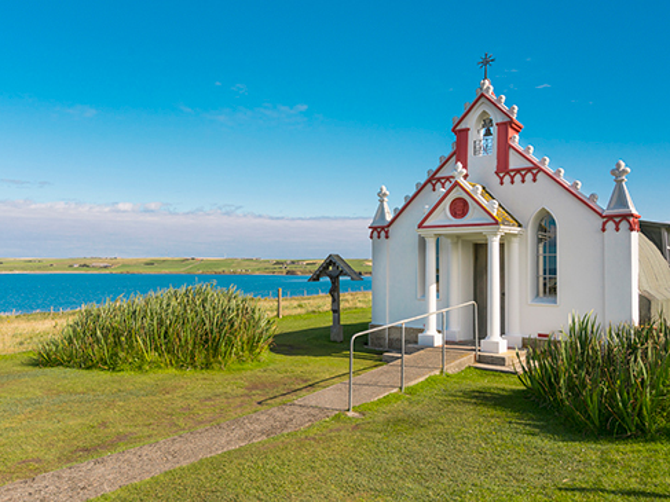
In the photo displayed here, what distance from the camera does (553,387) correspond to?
7924 millimetres

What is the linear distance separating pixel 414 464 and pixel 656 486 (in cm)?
229

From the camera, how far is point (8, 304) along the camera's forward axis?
70166mm

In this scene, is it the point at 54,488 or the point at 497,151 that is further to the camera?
the point at 497,151

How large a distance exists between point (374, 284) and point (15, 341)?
576 inches

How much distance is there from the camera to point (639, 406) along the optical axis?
6459mm

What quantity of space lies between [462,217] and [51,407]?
9.83 meters

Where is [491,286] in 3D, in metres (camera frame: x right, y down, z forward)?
(3.79, 0.88, 12.79)

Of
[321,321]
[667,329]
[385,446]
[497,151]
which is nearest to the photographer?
[385,446]

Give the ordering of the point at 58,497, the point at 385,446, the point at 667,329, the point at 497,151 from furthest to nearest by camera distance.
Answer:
the point at 497,151 → the point at 667,329 → the point at 385,446 → the point at 58,497

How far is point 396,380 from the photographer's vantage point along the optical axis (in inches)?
387

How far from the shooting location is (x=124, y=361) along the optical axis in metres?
11.7

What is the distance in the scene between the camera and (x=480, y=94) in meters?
14.2

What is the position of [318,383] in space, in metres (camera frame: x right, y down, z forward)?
(-0.37, 2.80, 10.87)

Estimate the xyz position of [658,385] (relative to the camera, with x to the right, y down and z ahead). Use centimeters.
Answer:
(386, 162, 644)

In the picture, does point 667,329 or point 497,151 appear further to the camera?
point 497,151

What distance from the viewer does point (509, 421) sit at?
7.41 m

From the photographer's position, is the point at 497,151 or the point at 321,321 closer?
the point at 497,151

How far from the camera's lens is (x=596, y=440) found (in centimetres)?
647

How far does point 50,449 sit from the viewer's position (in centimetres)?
654

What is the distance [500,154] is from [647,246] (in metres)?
5.72

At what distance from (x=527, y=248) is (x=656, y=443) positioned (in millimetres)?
7617

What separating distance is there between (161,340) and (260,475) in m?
7.35
